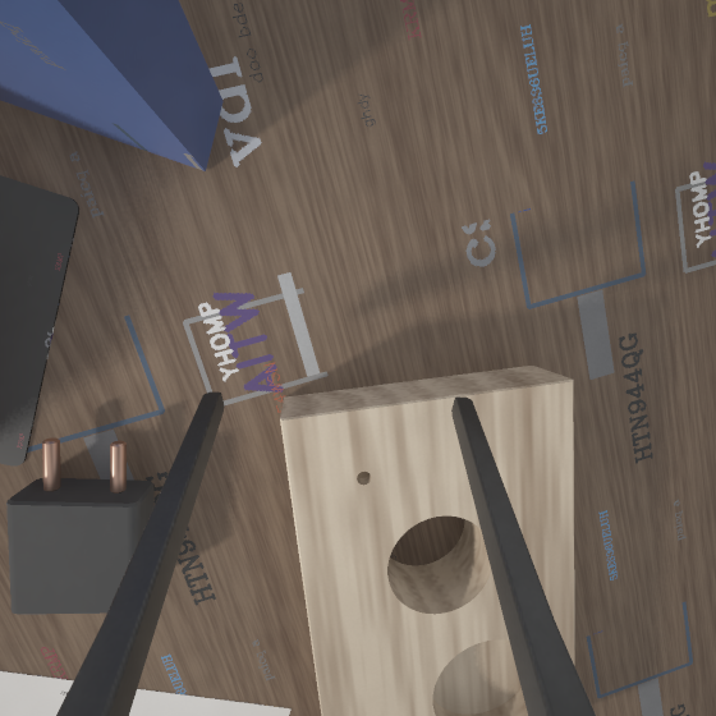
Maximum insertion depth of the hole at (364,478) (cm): 0.4 cm
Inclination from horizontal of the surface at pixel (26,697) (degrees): 0 degrees
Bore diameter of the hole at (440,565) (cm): 3.4 cm
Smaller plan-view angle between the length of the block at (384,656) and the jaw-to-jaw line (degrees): 83 degrees
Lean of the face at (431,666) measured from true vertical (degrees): 90 degrees
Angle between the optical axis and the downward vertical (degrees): 12 degrees
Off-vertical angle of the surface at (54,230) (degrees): 90 degrees
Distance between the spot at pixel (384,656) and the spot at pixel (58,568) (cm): 10.4 cm
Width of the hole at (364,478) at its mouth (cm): 0.4 cm
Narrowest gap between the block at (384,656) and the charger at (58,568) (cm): 4.6 cm
